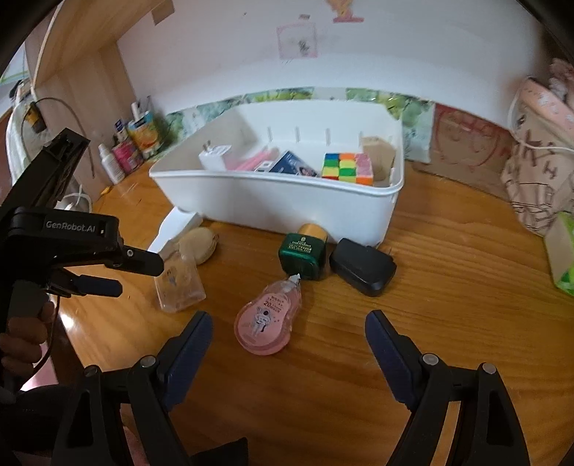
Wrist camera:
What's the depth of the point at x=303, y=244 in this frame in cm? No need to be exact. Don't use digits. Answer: nineteen centimetres
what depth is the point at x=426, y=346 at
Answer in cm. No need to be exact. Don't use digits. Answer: fifteen centimetres
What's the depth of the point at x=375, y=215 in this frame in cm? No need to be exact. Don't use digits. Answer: eighteen centimetres
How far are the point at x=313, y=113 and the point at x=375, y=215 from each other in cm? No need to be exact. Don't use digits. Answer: twenty-seven centimetres
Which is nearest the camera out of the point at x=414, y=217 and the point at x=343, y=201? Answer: the point at x=343, y=201
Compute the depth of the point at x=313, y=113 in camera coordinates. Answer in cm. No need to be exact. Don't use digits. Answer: thirty-six centimetres
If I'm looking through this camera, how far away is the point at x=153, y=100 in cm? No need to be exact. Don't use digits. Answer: fifty-one centimetres
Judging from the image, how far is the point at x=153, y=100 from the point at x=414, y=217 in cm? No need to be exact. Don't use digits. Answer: seventy-two centimetres
